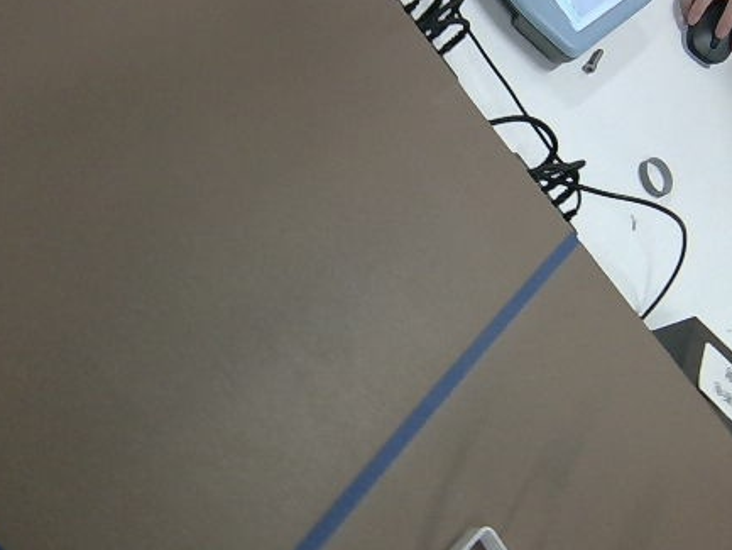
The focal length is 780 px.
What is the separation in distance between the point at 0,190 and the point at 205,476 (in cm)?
16.1

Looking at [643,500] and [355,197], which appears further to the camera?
[643,500]

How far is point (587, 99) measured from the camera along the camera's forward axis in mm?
797

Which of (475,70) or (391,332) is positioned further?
(475,70)

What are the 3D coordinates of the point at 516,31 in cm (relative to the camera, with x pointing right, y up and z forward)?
(15.1, 24.4, 77.2)

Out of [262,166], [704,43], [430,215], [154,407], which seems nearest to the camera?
[154,407]

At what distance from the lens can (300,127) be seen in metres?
0.460

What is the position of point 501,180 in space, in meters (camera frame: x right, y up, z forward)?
(0.094, 0.066, 0.536)

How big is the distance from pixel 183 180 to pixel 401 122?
0.525 ft

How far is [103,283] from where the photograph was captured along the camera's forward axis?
37.1 centimetres

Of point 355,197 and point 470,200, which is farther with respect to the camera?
point 470,200

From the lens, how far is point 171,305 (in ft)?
1.260

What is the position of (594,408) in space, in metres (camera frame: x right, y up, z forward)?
(0.149, -0.087, 0.510)

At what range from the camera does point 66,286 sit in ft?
1.184

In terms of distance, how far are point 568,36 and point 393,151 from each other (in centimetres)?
36.4

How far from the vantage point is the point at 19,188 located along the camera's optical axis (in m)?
0.365

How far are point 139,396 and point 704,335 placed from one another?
0.487m

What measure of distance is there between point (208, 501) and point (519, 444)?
0.195m

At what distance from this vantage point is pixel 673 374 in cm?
56.3

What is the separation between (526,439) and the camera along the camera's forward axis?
472 mm

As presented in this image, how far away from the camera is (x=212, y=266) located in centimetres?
40.2

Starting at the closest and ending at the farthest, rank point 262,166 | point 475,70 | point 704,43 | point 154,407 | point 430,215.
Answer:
point 154,407 < point 262,166 < point 430,215 < point 475,70 < point 704,43

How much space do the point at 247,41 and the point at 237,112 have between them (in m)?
0.051
